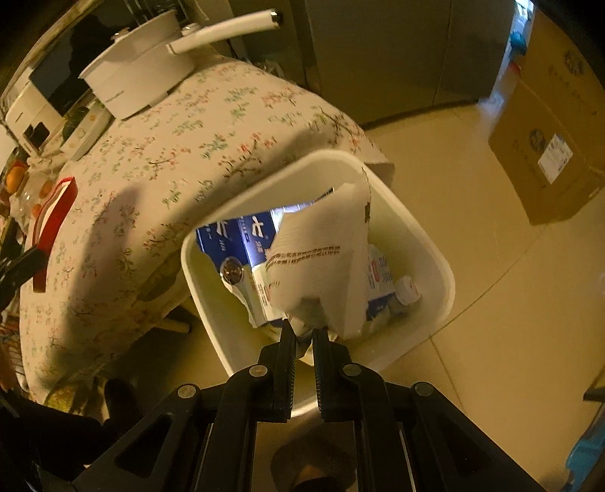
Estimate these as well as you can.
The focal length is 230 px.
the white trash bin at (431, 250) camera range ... 19.2 centimetres.
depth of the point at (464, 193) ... 47.5 centimetres.
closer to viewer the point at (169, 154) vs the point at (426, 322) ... The point at (426, 322).
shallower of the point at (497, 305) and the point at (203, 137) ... The point at (203, 137).
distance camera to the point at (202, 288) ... 22.5 centimetres.
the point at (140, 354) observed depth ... 47.9 centimetres.
